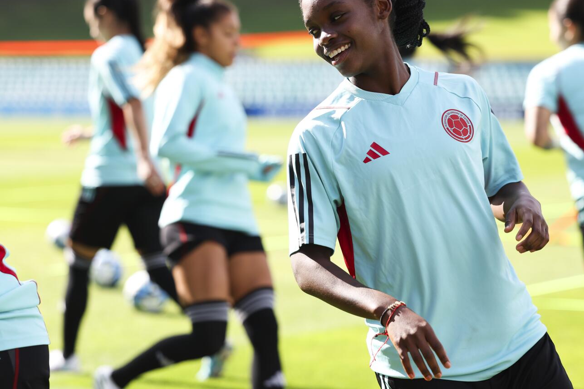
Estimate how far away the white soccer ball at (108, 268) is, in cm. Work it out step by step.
Endpoints: (106, 249), (106, 287)
Physical size ≈ 33.8 cm
Size in the image = 287 − 249 = 38 px
Focal length ≈ 1960 px
Distance from the camera = focal length × physical size / size in the image = 1960 × 33.8 / 38 = 1743.4 cm
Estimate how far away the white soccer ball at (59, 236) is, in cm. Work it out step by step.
Endpoints: (59, 218), (59, 249)
Physical size ≈ 32.5 cm
Size in the image = 249 − 218 = 31 px
Distance from the camera = focal length × physical size / size in the image = 1960 × 32.5 / 31 = 2054.8 cm
